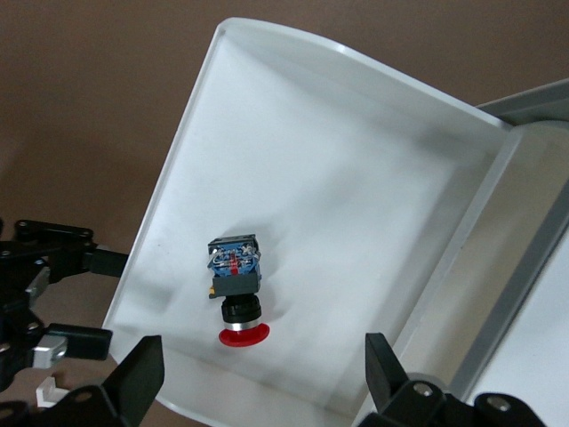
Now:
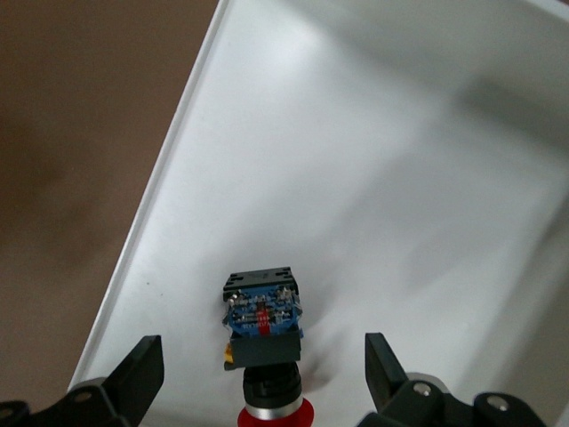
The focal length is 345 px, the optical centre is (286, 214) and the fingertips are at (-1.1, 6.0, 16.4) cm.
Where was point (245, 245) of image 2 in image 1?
[224, 219]
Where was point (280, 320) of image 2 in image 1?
[244, 265]
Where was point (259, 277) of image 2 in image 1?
[232, 238]
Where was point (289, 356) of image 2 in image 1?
[251, 289]
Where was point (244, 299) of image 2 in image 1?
[221, 252]
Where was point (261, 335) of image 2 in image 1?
[232, 275]
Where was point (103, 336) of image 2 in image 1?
[128, 283]
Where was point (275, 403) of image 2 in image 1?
[241, 319]
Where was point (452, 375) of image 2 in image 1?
[369, 312]
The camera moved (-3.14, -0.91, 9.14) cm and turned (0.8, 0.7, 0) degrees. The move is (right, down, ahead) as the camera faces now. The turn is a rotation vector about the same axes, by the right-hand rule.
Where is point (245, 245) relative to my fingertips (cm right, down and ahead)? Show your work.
In image 1: (224, 219)
Lens distortion: small
Corrected for the turn = (224, 219) rotated by (-0.8, -0.7, 0) degrees = (220, 224)
Parallax in x = 220 − 245 = -25 px
Pixels from centre = 220 − 286 = -66 px
Depth = (focal length × move right − pixels from centre × move ahead) / parallax = (345 × (-3.14) − (-66) × 9.14) / (-25) = (-1083.3 − (-603.24)) / (-25) = -480.06 / (-25) = 19.2 cm
Right of the camera = (x − centre x) × depth / focal length = (245 − 286) × 19.2 / 345 = -2.3 cm
Down from the camera = (y − centre y) × depth / focal length = (245 − 214) × 19.2 / 345 = 1.7 cm
From the fingertips = (right, down, depth) − fingertips = (-2.3, 1.7, 19.2) − (-1.1, 6.0, 16.4) = (-1.2, -4.3, 2.8) cm
Between the fingers? no
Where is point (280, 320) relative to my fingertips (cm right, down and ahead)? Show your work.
In image 1: (244, 265)
Lens distortion: small
Corrected for the turn = (244, 265) rotated by (-0.8, -0.7, 0) degrees = (240, 270)
Parallax in y = 270 − 320 = -50 px
Pixels from centre = 270 − 214 = 56 px
Depth = (focal length × move down − pixels from centre × move ahead) / parallax = (345 × (-0.91) − 56 × 9.14) / (-50) = (-313.95 − 511.84) / (-50) = -825.79 / (-50) = 16.5 cm
Right of the camera = (x − centre x) × depth / focal length = (280 − 286) × 16.5 / 345 = -0.3 cm
Down from the camera = (y − centre y) × depth / focal length = (320 − 214) × 16.5 / 345 = 5.1 cm
From the fingertips = (right, down, depth) − fingertips = (-0.3, 5.1, 16.5) − (-1.1, 6.0, 16.4) = (0.8, -0.9, 0.1) cm
Between the fingers? yes
